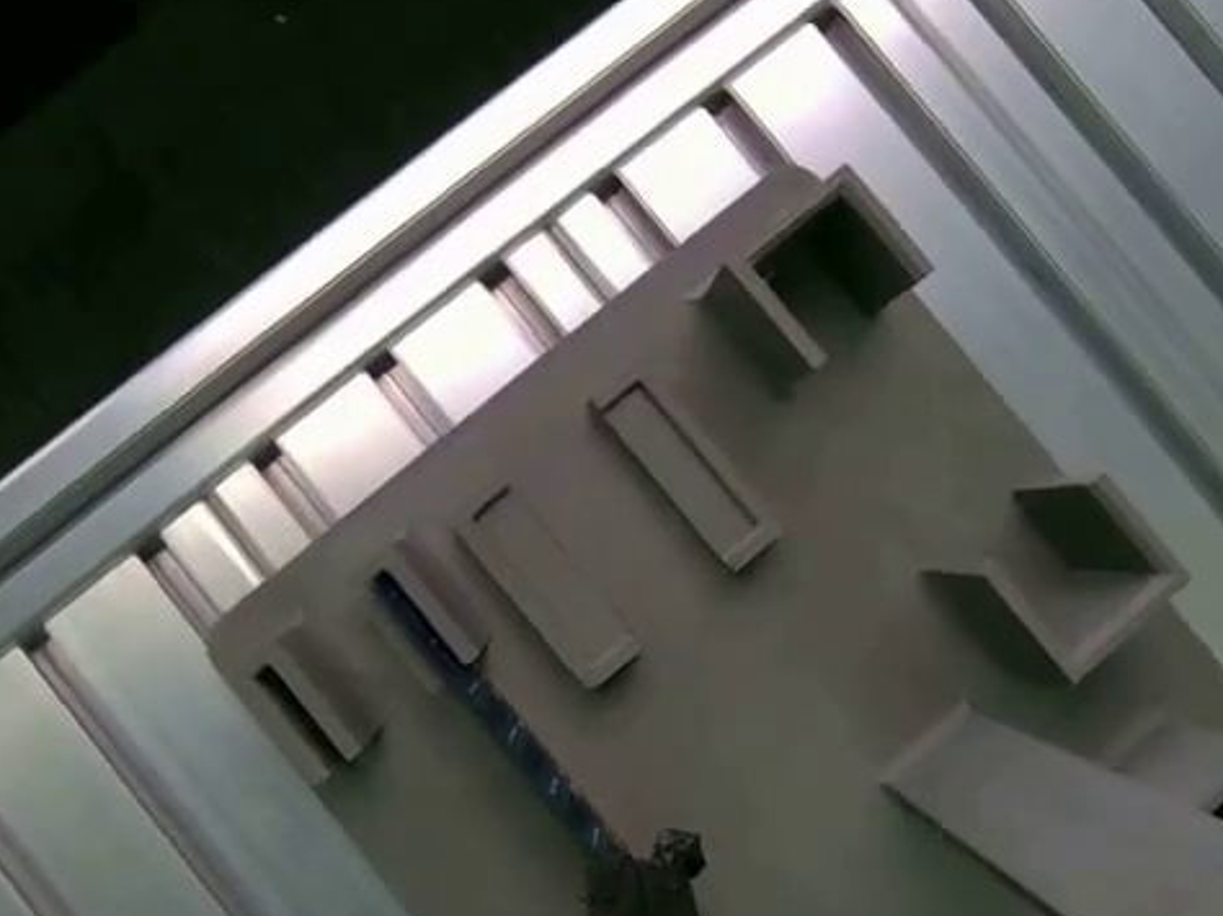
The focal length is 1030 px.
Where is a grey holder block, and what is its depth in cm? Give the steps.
Location: (1072, 584)
Endpoints: (986, 641), (1130, 512)
Span in pixels = √((1130 − 986)² + (641 − 512)²) = 193 px
True span ≈ 4.7 cm
Depth = focal length × true span ÷ span in pixels = 1030 × 4.7 ÷ 193 = 25.1 cm
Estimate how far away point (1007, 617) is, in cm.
23.9
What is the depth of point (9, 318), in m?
1.044
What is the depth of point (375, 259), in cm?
27.9
